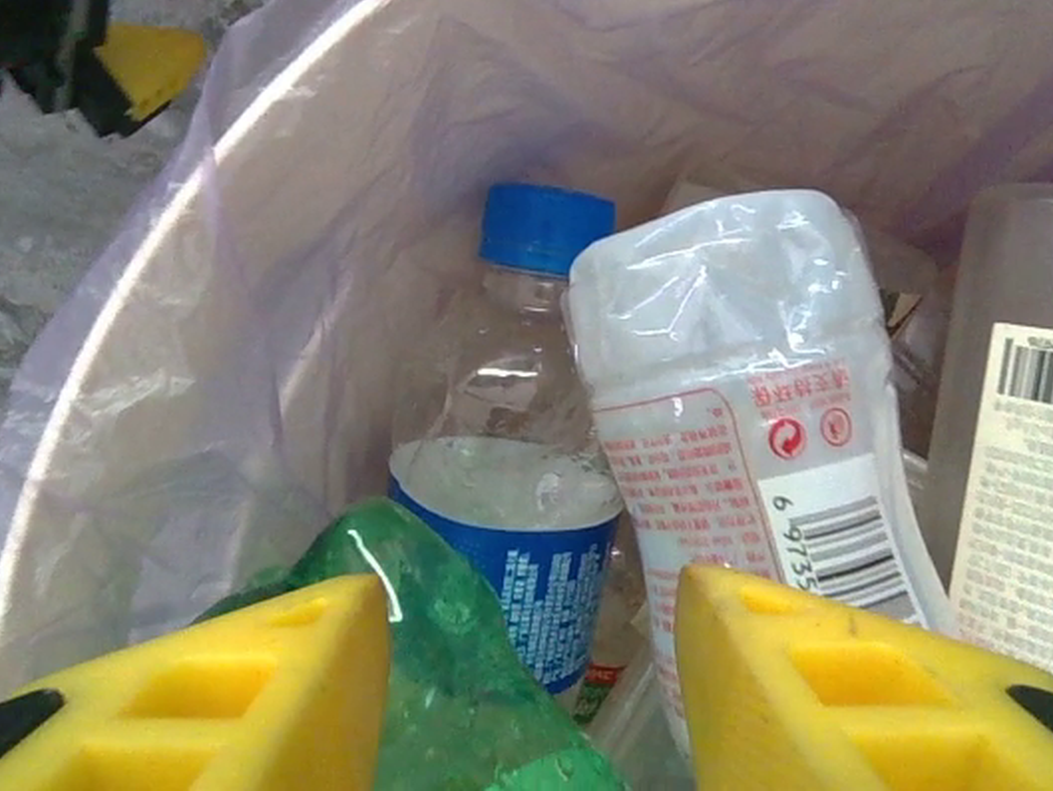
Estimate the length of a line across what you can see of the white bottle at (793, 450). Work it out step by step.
Real size ≈ 4.9 cm
Opposite edges: (623, 494), (898, 424)
Apparent size = sqrt((898 - 623)^2 + (494 - 424)^2) = 284 px
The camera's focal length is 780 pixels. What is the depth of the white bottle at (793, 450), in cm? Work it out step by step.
Depth = focal length * real size / apparent size = 780 * 4.9 / 284 = 13.5 cm
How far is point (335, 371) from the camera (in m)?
0.165
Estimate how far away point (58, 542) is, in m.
0.116
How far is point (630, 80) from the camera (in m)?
0.153
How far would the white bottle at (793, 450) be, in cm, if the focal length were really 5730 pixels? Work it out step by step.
Depth = focal length * real size / apparent size = 5730 * 4.9 / 284 = 98.9 cm
